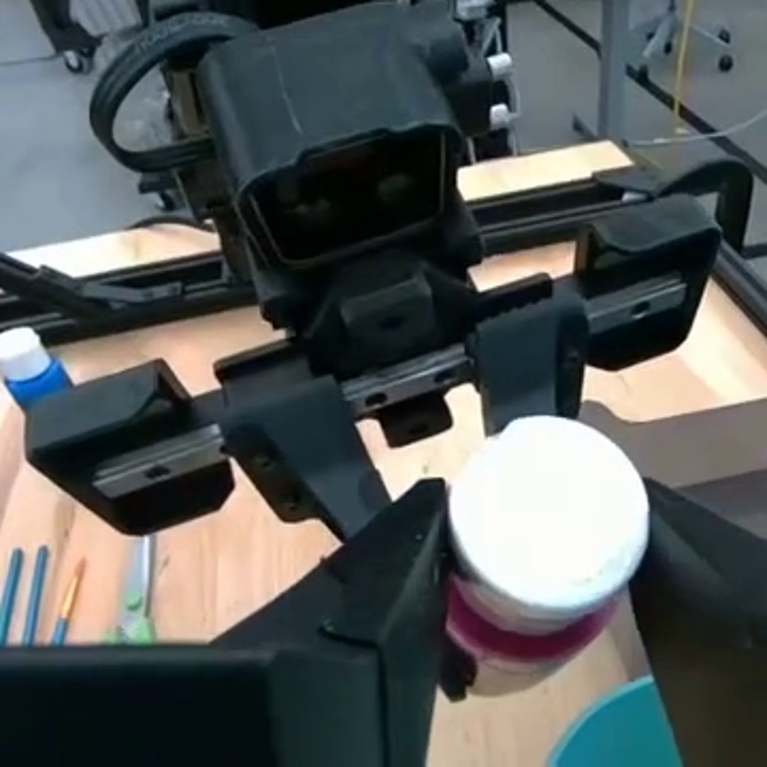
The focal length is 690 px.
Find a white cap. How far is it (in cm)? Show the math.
Pixel: (546, 491)
Endpoints: (483, 447), (616, 591)
Size in the image = sqrt((616 - 483)**2 + (591 - 447)**2) = 196 px
Real size ~ 2.5 cm
Distance = focal length * real size / size in the image = 690 * 2.5 / 196 = 8.8 cm
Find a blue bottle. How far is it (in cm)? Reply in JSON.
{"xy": [35, 376], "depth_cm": 41.4}
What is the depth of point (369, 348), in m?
0.17
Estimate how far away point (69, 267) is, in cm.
65.1
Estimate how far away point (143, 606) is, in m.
0.38
